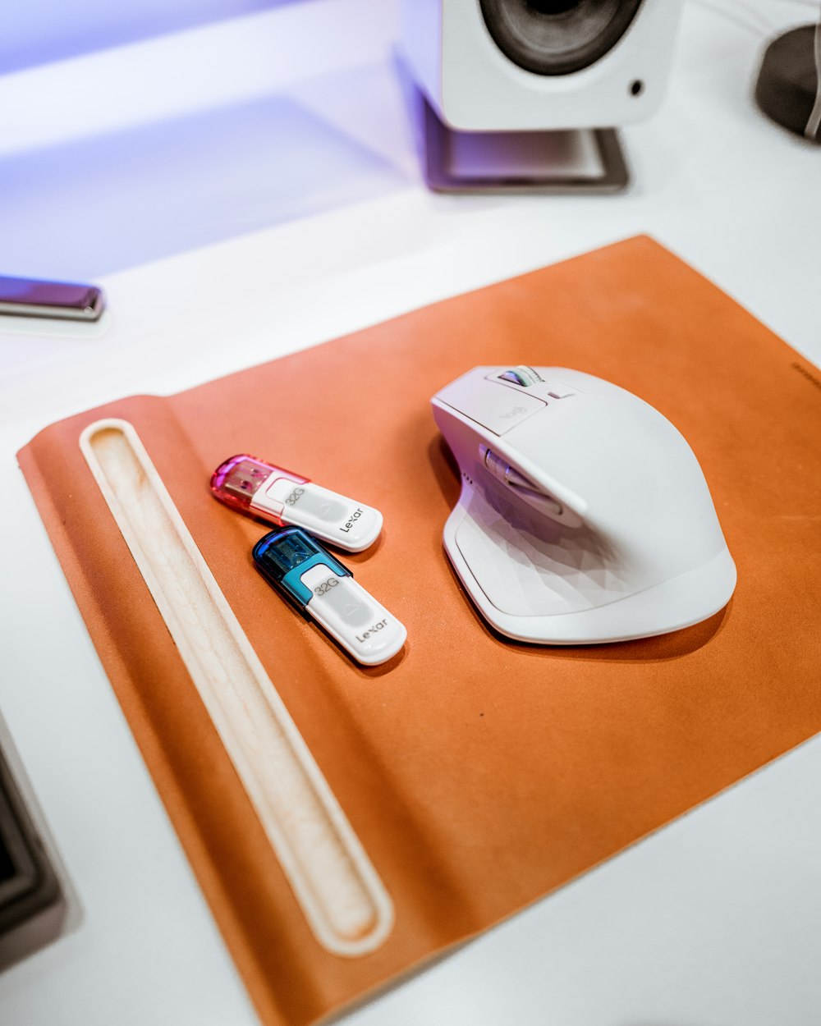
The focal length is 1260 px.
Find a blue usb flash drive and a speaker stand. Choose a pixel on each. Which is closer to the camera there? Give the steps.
Blue usb flash drive: at (329, 595), depth ≈ 38.6 cm
Speaker stand: at (520, 159), depth ≈ 55.8 cm
Compare the depths: 38.6 < 55.8
Closer: blue usb flash drive
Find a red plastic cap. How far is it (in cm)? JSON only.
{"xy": [245, 479], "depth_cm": 41.7}
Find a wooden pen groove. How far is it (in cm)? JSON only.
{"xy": [245, 703], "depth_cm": 37.2}
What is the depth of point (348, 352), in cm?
47.3
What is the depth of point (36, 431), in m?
0.447
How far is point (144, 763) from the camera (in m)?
0.365
